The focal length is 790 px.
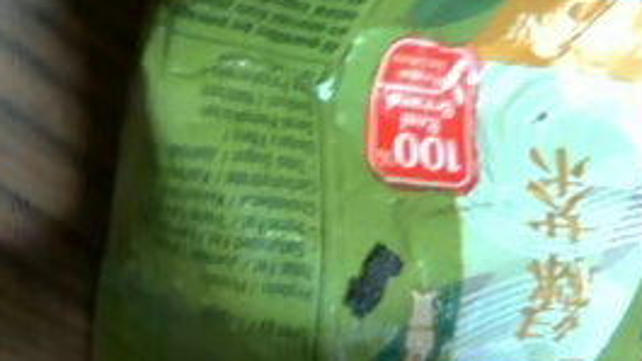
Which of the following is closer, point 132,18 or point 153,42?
point 153,42

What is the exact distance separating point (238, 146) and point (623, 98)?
4.2cm

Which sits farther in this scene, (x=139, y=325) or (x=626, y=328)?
(x=626, y=328)

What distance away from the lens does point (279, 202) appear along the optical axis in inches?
2.77

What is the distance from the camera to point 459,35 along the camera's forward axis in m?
0.08

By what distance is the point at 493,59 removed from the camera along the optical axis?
0.260 ft

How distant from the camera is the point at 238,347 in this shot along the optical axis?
0.07 m

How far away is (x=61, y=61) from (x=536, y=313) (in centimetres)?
5.8

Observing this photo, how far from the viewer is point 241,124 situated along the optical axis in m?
0.07

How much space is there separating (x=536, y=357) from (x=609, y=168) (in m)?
0.02

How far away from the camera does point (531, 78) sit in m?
0.08

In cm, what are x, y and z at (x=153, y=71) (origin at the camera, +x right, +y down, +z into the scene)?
(-1.5, -1.0, 6.7)

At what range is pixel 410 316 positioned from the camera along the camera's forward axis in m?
0.08

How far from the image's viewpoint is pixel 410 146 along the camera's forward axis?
0.08m

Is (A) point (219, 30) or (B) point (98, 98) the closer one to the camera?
(A) point (219, 30)

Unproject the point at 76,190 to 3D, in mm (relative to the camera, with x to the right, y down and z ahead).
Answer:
(-30, 1, 92)

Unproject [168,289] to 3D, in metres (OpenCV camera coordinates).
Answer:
(-0.014, 0.010, 0.073)

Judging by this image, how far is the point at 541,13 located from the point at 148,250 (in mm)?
43

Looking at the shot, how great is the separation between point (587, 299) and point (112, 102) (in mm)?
57

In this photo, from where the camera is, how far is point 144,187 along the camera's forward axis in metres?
0.07
